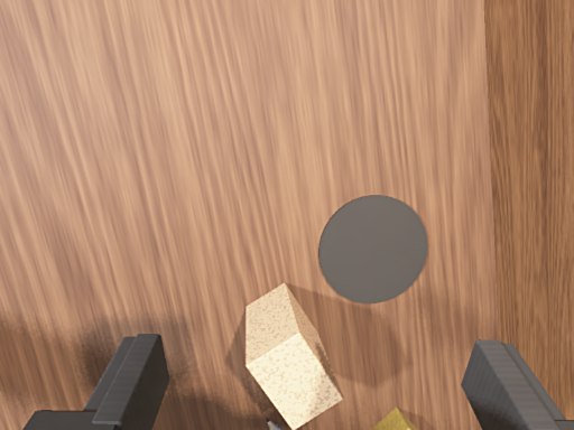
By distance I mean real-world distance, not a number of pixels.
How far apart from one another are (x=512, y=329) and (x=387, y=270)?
1.244m

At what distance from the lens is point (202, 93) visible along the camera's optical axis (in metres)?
0.295

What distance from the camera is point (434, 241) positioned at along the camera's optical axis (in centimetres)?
34.1

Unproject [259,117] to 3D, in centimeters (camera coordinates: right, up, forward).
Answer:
(-2.3, 8.3, 30.4)

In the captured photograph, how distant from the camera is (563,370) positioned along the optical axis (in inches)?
52.87

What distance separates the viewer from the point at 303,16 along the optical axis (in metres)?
0.294

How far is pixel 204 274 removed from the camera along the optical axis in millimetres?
322

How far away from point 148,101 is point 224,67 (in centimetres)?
6.8

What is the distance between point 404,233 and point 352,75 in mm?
148

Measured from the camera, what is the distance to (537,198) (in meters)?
1.210

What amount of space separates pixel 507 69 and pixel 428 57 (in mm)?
1039

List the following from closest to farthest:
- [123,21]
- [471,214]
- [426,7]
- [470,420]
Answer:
[123,21] → [426,7] → [471,214] → [470,420]

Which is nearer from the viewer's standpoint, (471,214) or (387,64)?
(387,64)

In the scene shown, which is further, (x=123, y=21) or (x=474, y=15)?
(x=474, y=15)

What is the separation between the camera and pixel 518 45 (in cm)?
111.3

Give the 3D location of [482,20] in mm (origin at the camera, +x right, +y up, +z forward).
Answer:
(169, 168, 311)

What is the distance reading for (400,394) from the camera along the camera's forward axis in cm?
36.6
